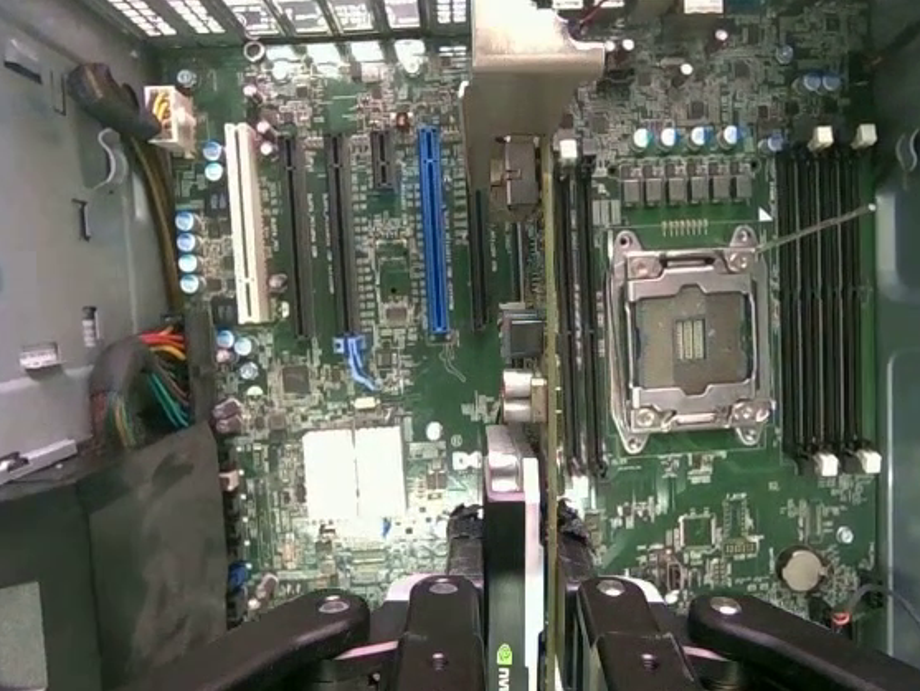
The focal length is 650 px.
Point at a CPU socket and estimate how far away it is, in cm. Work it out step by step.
Location: (689, 367)
Endpoints: (685, 249), (691, 428)
Size in the image = √((691 - 685)² + (428 - 249)²) = 179 px
Actual size ≈ 8.3 cm
Distance = focal length × actual size / size in the image = 650 × 8.3 / 179 = 30.1 cm
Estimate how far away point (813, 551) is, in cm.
31.1
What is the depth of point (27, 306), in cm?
20.1
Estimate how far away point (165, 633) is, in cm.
22.4
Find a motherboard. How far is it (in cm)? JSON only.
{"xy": [719, 131], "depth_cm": 29.7}
